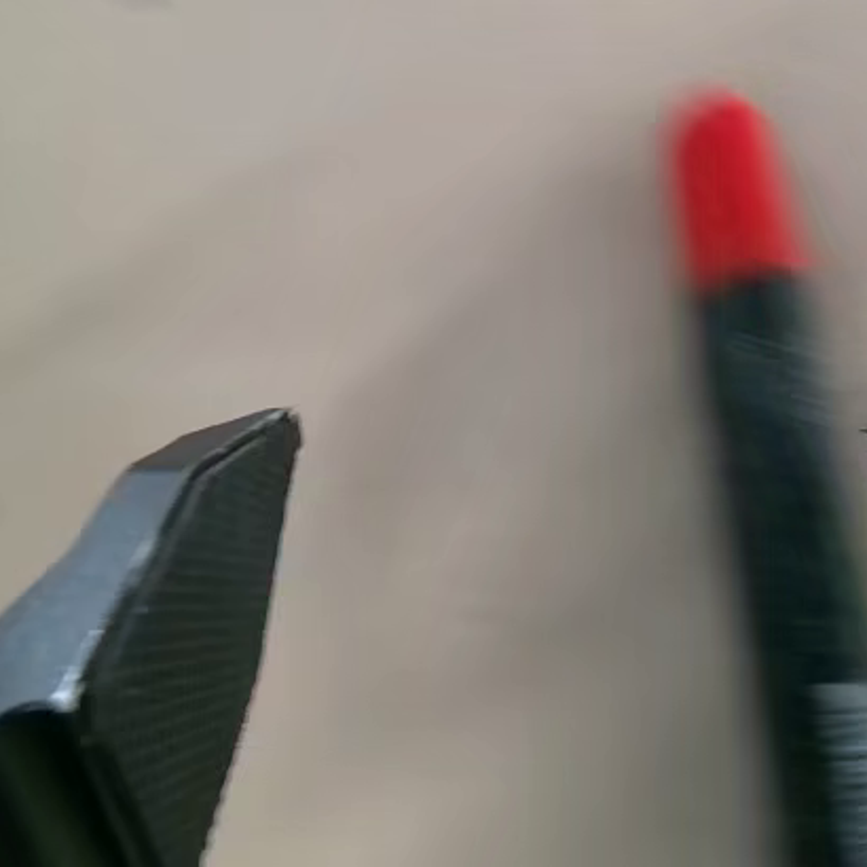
Q: Tell me how wide the bright red cap at <739, 231> is. (in centimeters)
A: 1.6 centimetres
